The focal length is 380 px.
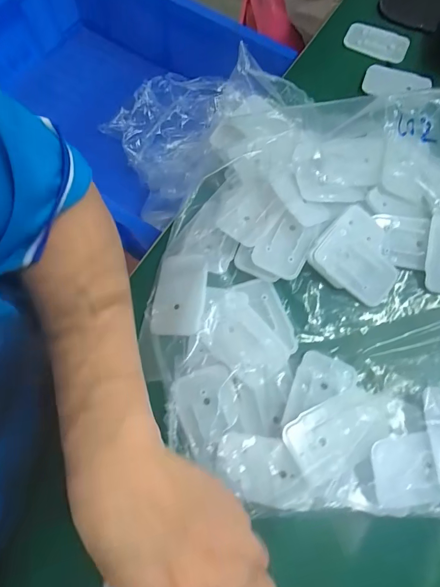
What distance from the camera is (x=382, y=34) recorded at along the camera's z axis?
1.401ft

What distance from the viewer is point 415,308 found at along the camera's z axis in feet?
1.043

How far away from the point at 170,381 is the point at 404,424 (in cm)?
17.3

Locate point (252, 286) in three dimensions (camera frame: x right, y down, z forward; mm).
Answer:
(28, -6, 317)

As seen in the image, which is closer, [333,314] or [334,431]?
[334,431]

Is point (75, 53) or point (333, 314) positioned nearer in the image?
point (333, 314)

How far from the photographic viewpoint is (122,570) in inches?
7.45

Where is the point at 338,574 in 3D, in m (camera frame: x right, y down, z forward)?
(0.080, 0.189, 0.258)

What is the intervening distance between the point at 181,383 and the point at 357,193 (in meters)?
0.226

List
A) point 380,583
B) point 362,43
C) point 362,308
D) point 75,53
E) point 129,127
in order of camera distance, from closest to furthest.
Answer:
point 380,583 → point 362,308 → point 362,43 → point 129,127 → point 75,53

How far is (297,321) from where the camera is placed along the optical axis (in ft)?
1.022

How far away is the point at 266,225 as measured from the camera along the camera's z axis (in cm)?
32.1

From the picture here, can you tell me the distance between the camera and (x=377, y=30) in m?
0.428

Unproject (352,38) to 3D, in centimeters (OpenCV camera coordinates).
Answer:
(15.0, -29.0, 42.7)

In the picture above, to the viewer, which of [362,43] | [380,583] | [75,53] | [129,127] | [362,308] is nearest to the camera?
[380,583]

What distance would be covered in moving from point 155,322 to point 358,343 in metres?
0.162

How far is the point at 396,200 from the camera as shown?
1.115 ft

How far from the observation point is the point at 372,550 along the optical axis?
259mm

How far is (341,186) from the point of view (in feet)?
1.098

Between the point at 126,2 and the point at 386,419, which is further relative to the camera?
the point at 126,2

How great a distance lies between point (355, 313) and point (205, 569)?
21.1 centimetres

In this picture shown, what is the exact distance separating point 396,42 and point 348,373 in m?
0.385

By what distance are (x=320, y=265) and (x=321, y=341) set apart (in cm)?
6.4
